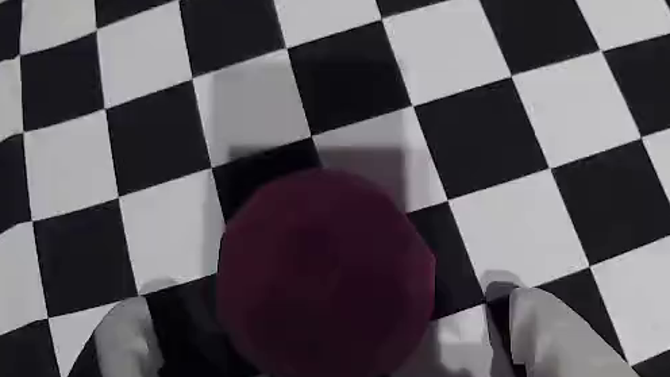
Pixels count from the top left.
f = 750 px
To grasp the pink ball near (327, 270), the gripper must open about 3 cm.
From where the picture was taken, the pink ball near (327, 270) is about 10 cm away.
